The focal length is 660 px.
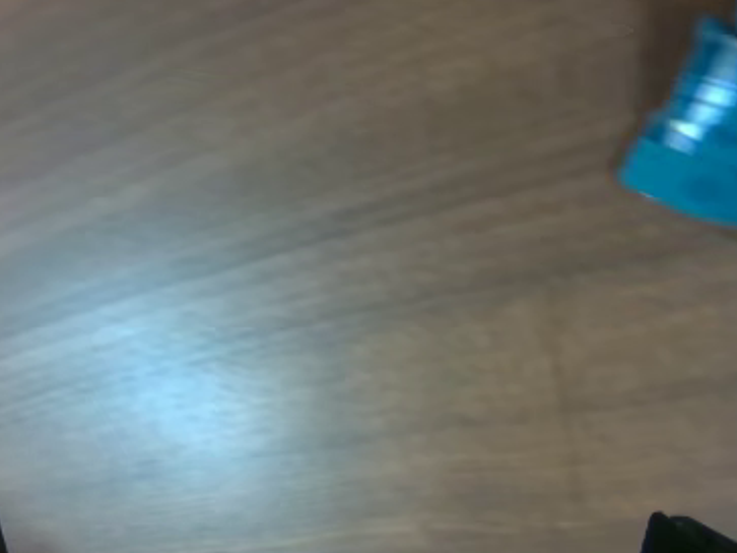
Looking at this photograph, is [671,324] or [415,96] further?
[415,96]

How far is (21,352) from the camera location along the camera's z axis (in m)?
0.394

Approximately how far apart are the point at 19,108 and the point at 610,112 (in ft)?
1.143

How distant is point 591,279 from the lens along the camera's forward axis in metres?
0.287

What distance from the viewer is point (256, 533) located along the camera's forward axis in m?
0.330

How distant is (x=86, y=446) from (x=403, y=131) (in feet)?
0.827

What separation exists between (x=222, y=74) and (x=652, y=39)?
21.3 cm

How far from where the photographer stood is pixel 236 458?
0.338m

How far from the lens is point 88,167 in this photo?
0.386 meters

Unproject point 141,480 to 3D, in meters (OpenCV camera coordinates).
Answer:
(-0.127, 0.114, 0.356)

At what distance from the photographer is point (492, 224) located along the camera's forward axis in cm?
30.3

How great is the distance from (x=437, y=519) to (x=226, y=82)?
0.249 metres

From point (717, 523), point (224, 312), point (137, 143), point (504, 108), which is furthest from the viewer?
point (137, 143)

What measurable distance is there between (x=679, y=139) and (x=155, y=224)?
264mm

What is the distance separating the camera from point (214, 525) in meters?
0.339

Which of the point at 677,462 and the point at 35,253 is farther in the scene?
the point at 35,253

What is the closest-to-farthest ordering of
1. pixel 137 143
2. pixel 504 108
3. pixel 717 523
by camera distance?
pixel 717 523, pixel 504 108, pixel 137 143

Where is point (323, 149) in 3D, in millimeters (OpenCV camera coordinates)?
(-23, -64, 335)

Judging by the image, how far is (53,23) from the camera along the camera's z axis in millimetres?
404

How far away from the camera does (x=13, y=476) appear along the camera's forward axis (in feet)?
1.275

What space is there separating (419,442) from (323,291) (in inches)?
3.40

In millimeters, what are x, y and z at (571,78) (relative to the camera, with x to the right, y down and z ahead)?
(89, -87, 296)
